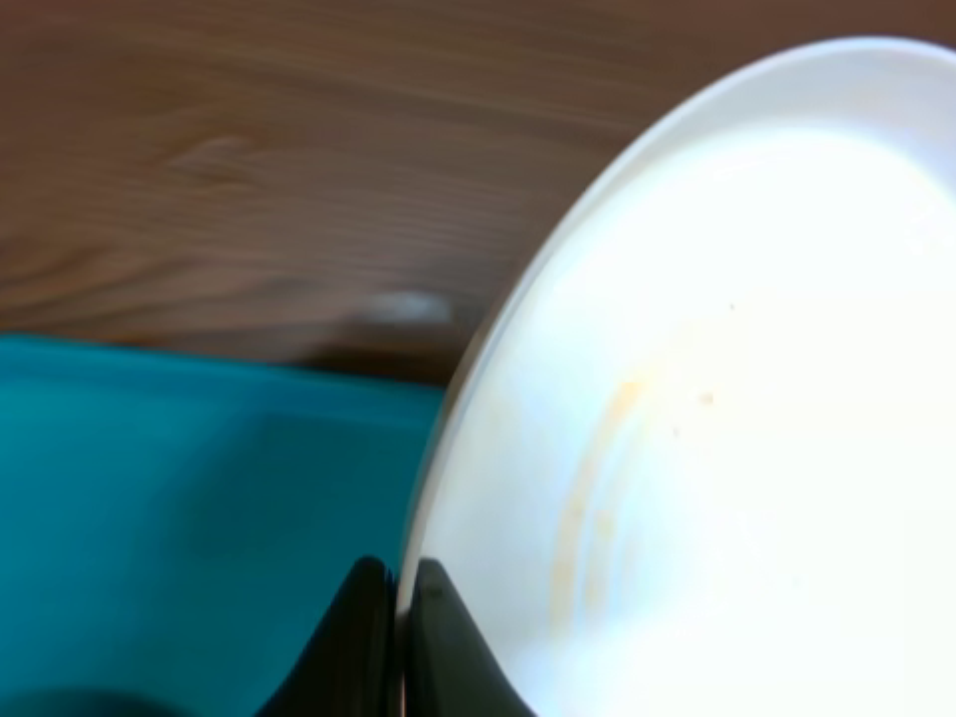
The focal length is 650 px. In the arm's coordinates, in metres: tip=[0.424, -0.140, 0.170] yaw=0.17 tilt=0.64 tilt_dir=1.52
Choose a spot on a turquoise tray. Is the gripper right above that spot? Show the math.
Turquoise tray: at (56, 520)
Going straight down, the gripper lands at: (326, 510)
Offset right in the image ≈ -0.103 m
Offset up in the image ≈ -0.004 m
Image right, in the arm's axes = (cos(yaw), sin(yaw)) = (cos(0.17), sin(0.17)) = (0.986, 0.169)
Image up, in the arm's axes = (-sin(yaw), cos(yaw)) = (-0.169, 0.986)
Move = offset right · image right + offset up · image up = -0.103 · (0.986, 0.169) + (-0.004) · (-0.169, 0.986) = (-0.101, -0.021) m
Goal = tip + move = (0.424, -0.140) + (-0.101, -0.021) = (0.323, -0.161) m
Length of the move = √((-0.101)² + (-0.021)²) = 0.103 m
Lined up (within 0.02 m)? 0.103 ≥ 0.02, so no
